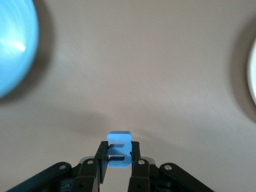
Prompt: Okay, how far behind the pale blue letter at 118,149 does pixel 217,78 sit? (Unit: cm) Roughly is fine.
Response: 8 centimetres.

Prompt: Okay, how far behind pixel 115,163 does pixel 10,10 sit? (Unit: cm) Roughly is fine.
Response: 6 centimetres.

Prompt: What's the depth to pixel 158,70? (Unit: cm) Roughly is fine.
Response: 23 centimetres.

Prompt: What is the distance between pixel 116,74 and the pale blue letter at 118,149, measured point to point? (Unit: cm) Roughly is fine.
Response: 11 centimetres.

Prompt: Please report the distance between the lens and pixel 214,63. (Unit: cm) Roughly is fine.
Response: 23 centimetres.

